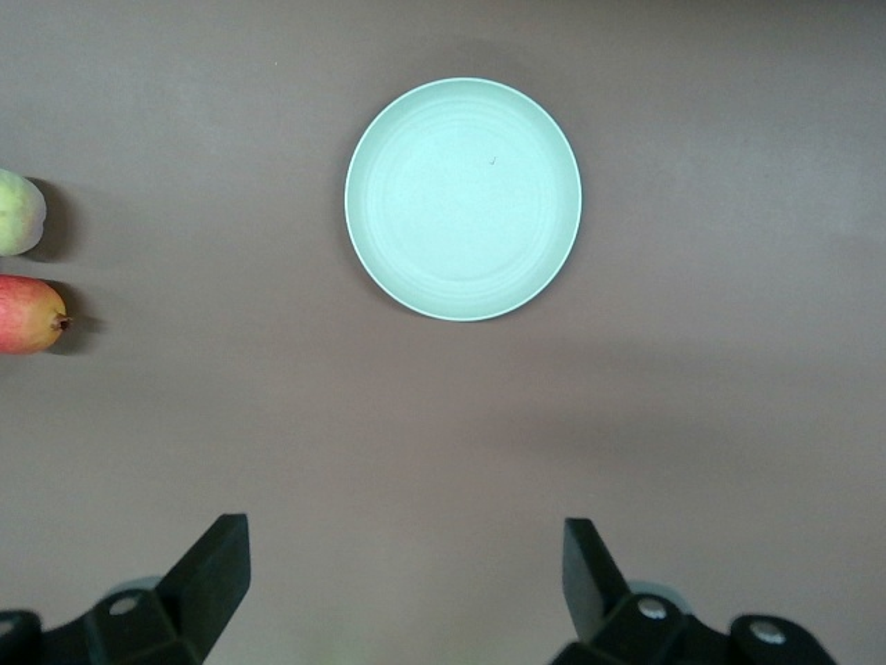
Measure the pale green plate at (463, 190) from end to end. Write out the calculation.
True size: about 22.6 cm
Opposite edges: (463, 79), (463, 320)
Size in pixels = 320 - 79 = 241 px
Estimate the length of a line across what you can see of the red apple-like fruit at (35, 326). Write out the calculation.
True size: about 7.0 cm
Opposite edges: (35, 279), (35, 352)
Size in pixels = 352 - 279 = 73 px
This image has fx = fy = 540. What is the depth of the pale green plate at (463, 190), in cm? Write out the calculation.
Depth = focal length * true size / size in pixels = 540 * 22.6 / 241 = 50.6 cm
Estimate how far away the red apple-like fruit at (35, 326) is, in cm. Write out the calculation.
Depth = focal length * true size / size in pixels = 540 * 7.0 / 73 = 51.8 cm
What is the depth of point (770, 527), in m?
0.617
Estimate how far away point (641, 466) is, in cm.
59.7
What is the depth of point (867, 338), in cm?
57.0
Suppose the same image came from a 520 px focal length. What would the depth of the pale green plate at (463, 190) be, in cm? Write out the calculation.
Depth = focal length * true size / size in pixels = 520 * 22.6 / 241 = 48.8 cm
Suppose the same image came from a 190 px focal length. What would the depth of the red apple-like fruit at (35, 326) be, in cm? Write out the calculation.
Depth = focal length * true size / size in pixels = 190 * 7.0 / 73 = 18.2 cm
